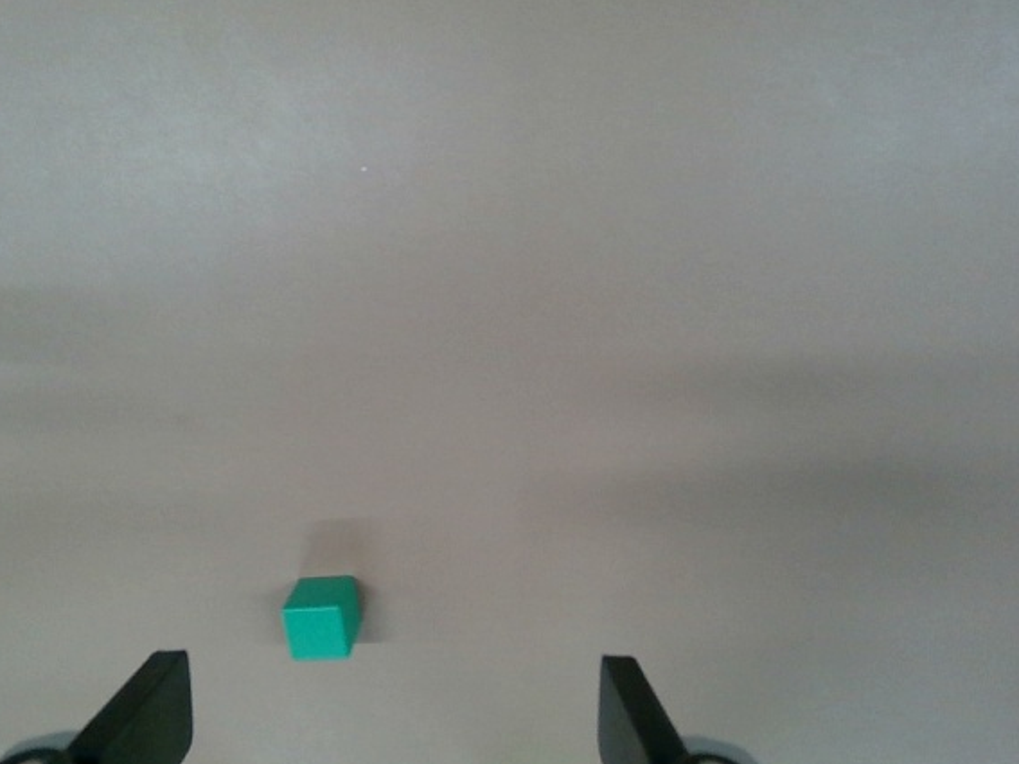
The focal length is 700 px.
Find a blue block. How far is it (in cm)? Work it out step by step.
Position in the image: (322, 606)
Opposite edges: (321, 577), (321, 658)
Apparent size = 658 - 577 = 81 px
Physical size ≈ 6.5 cm
Depth = focal length * physical size / apparent size = 700 * 6.5 / 81 = 56.2 cm
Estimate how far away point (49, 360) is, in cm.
55.8
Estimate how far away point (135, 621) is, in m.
0.624
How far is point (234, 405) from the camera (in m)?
0.558
